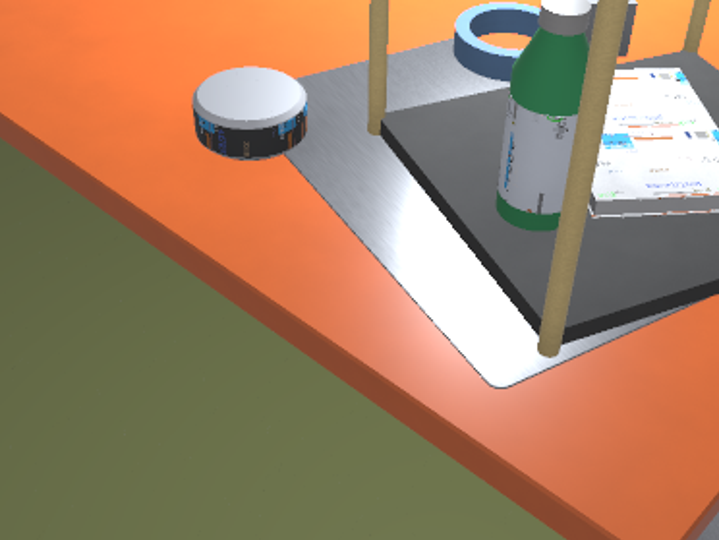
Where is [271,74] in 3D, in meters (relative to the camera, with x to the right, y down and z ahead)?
(-0.067, -0.151, 0.785)

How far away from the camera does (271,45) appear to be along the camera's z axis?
35.28 inches

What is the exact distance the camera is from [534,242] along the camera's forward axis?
0.664 metres

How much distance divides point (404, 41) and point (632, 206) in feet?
1.026

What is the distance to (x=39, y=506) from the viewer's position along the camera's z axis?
1.648 meters

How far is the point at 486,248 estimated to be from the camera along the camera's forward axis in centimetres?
65.9

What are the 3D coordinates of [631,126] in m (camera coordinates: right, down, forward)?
(0.204, -0.108, 0.745)

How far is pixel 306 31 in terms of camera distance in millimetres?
917

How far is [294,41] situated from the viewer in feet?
2.961

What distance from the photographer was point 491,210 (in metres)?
0.691

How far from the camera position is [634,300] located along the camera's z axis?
2.037 feet

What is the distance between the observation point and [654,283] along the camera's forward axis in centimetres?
63.4

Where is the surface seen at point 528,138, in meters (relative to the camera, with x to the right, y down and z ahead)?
(0.107, -0.083, 0.630)
